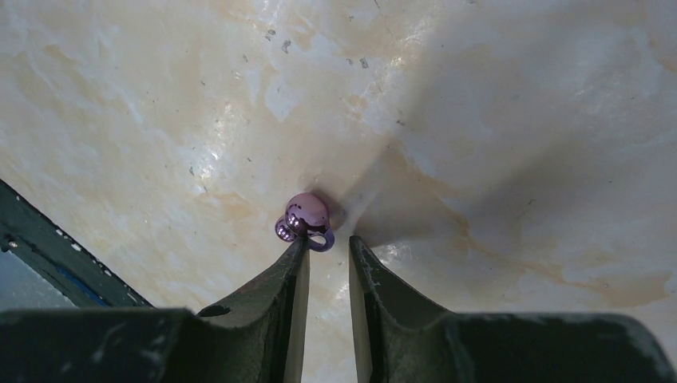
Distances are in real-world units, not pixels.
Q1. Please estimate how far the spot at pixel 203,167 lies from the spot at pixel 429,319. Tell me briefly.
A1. Around 5.4 in, point to point.

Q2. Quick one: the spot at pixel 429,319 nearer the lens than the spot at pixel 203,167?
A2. yes

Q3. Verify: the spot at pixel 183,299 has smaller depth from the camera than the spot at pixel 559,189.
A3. no

